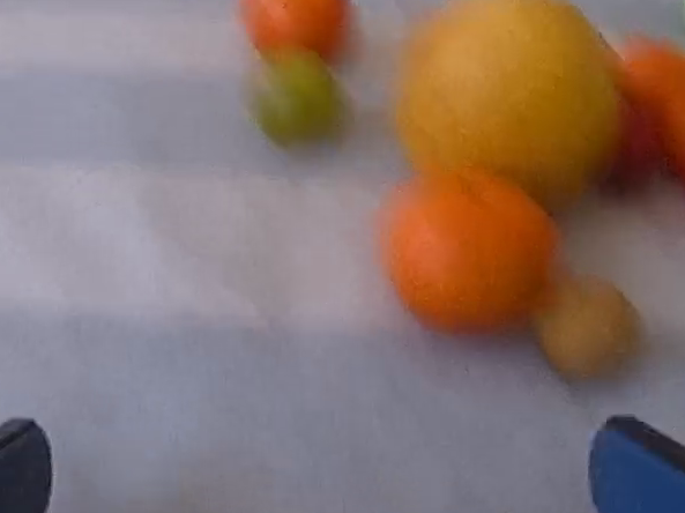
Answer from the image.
If a robot that mixes up left and right were told to grab the one on the left in this view, which of the green fruit at (296, 95) or the small brown fruit at (587, 325) would it grab?

The small brown fruit

Quick one: tapping the green fruit at (296, 95) to move it nearer the big yellow fruit at (504, 95). right or left side, as seen in the image?

Left

Which of the orange at (467, 250) or the small brown fruit at (587, 325) could be photographed in full against the smaller backdrop?

The small brown fruit

To centre the small brown fruit at (587, 325), which direction would be productive to pan, left or right?

Right

